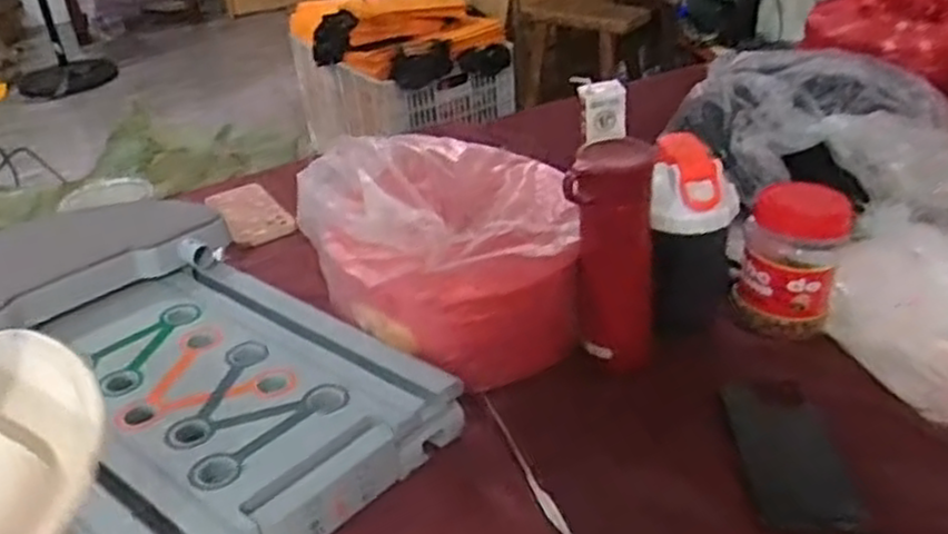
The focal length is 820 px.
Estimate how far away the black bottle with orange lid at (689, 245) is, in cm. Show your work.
Opposite edges: (691, 132), (691, 332)
True size ≈ 19.3 cm
Size in pixels = 332 − 132 = 200 px
Depth = focal length × true size / size in pixels = 820 × 19.3 / 200 = 79.1 cm
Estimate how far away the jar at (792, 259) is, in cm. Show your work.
Opposite edges: (810, 182), (765, 334)
True size ≈ 15.6 cm
Size in pixels = √((810 − 765)² + (334 − 182)²) = 159 px
Depth = focal length × true size / size in pixels = 820 × 15.6 / 159 = 80.5 cm
